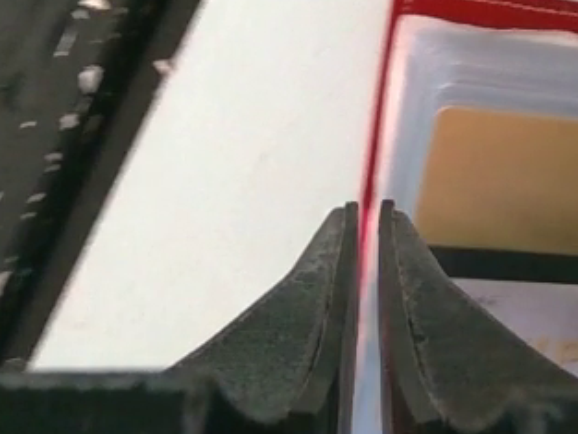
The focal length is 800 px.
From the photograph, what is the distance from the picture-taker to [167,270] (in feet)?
0.661

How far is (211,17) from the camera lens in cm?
18.8

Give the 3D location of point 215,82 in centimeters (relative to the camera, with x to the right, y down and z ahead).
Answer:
(-1.7, -3.3, 19.2)

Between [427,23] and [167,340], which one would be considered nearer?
[427,23]

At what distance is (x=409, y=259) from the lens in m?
0.114

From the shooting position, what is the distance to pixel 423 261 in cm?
11.4

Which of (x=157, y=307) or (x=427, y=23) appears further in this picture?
(x=157, y=307)

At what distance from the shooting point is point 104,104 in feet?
0.627

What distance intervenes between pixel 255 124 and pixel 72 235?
0.167 feet

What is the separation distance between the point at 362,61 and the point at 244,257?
5.6 cm

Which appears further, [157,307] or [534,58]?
[157,307]

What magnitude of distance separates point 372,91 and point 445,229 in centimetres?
3.9

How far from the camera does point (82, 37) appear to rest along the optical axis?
18.6cm

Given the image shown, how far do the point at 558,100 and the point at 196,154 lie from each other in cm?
8.6

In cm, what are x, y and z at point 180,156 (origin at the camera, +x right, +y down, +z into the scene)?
(-2.6, -1.5, 19.5)

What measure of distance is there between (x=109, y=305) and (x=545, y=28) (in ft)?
0.415

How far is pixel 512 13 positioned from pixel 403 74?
32 mm

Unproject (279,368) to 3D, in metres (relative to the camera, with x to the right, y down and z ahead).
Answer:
(-0.001, 0.015, 0.080)

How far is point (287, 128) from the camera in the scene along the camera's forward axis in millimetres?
195

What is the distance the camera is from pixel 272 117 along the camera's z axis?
0.637 feet

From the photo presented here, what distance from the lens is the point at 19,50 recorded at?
18.5cm
